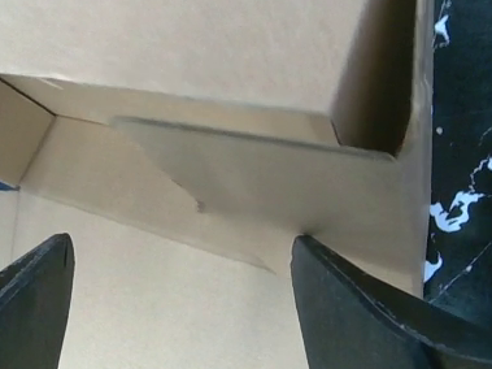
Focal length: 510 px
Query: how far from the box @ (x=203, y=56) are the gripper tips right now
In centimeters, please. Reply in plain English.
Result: It measures 6.4 cm.
